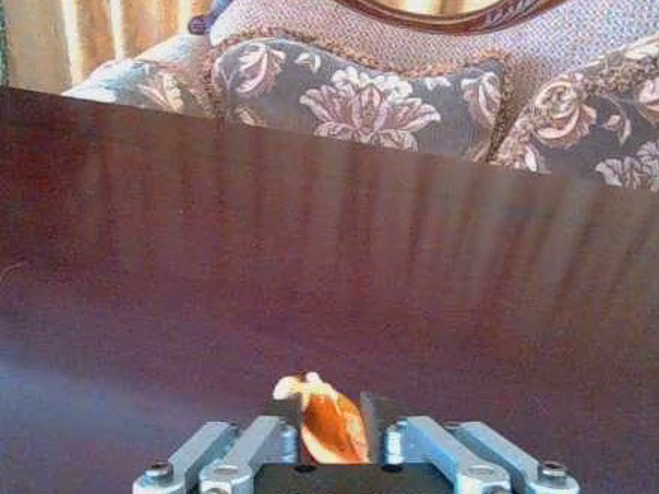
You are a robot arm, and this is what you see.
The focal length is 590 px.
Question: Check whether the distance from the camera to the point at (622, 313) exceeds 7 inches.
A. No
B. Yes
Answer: B

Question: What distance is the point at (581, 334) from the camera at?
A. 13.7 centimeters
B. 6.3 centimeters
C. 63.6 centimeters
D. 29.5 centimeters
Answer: D

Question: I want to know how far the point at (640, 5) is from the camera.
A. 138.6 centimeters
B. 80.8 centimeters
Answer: A

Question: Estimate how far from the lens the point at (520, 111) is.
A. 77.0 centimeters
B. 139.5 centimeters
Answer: B

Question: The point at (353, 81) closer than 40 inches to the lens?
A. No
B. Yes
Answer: A

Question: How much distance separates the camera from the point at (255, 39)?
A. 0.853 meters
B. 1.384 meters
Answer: B

